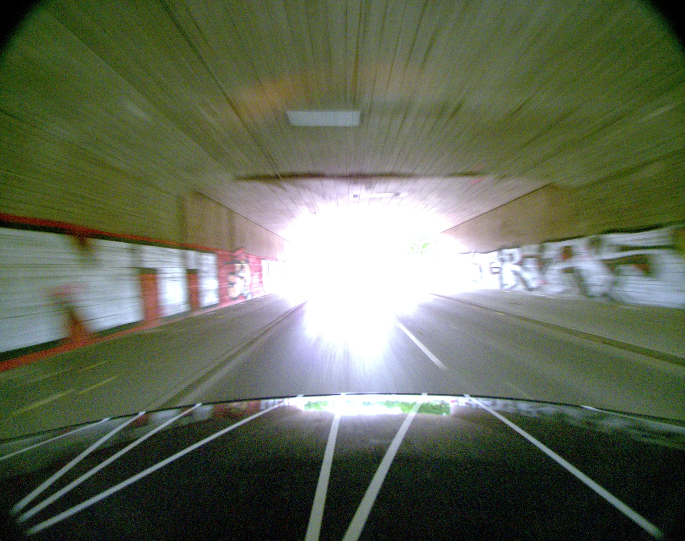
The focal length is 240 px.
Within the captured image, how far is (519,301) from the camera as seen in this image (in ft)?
33.2

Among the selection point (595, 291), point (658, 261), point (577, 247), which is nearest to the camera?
point (658, 261)

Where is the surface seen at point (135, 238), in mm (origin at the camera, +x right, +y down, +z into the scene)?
(-5534, -928, 6379)

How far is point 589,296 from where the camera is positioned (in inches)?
332

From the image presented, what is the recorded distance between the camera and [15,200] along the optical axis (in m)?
4.10

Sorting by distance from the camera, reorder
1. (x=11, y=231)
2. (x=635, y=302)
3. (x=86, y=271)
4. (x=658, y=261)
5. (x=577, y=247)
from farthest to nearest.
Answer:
(x=577, y=247), (x=635, y=302), (x=658, y=261), (x=86, y=271), (x=11, y=231)

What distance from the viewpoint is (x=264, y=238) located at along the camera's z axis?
1648cm

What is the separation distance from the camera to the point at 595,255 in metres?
8.14

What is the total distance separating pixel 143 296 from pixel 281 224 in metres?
9.56

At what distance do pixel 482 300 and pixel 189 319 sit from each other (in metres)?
11.9

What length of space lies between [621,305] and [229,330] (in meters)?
11.9

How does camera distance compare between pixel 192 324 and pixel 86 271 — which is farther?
pixel 192 324

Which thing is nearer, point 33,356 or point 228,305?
point 33,356

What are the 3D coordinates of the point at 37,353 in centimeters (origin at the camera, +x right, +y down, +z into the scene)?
(-542, 141, 426)

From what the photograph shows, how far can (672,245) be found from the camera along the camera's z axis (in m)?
6.18

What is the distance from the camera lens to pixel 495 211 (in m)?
13.5

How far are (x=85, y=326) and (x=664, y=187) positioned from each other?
14.3m

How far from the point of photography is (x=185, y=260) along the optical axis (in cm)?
834

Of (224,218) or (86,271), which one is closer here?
(86,271)

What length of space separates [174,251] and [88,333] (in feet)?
11.2

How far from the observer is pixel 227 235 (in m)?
11.3

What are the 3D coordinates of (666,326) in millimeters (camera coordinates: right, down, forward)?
(7459, 1224, 5563)

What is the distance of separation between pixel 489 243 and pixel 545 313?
748 centimetres
